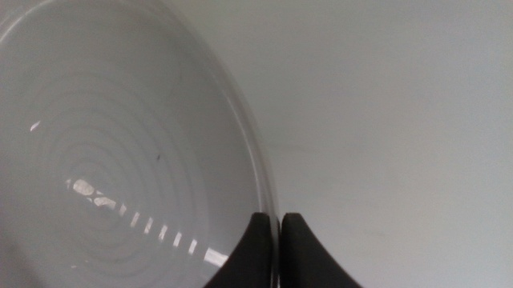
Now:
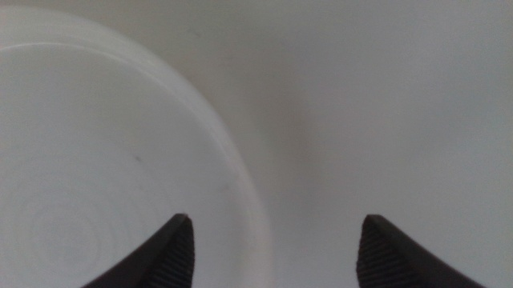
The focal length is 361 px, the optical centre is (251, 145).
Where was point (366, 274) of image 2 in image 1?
on the gripper
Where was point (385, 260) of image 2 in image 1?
on the gripper
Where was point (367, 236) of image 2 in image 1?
on the gripper
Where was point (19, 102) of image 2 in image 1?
out of view
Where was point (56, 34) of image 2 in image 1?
out of view
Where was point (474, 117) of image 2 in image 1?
out of view
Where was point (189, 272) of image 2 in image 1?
on the gripper
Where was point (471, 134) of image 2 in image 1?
out of view
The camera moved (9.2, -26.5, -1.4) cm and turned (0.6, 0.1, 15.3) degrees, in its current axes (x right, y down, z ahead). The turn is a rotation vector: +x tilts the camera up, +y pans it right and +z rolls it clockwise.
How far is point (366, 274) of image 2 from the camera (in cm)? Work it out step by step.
Match in image 1: it moves with the camera, so can't triangulate
Depth by eye ≈ 11.0 cm
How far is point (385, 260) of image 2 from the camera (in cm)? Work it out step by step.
Match in image 1: it moves with the camera, so can't triangulate
Depth by eye ≈ 9.7 cm
